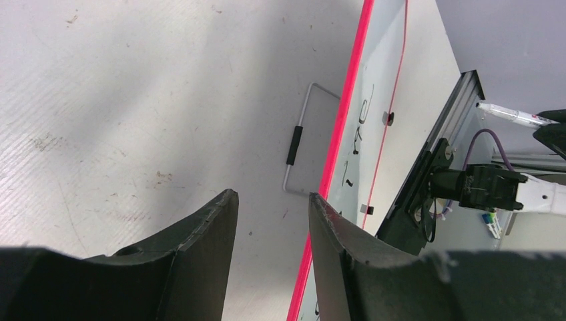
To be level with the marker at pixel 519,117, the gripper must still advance nine centimetres.
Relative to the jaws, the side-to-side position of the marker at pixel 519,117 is nineteen centimetres right.
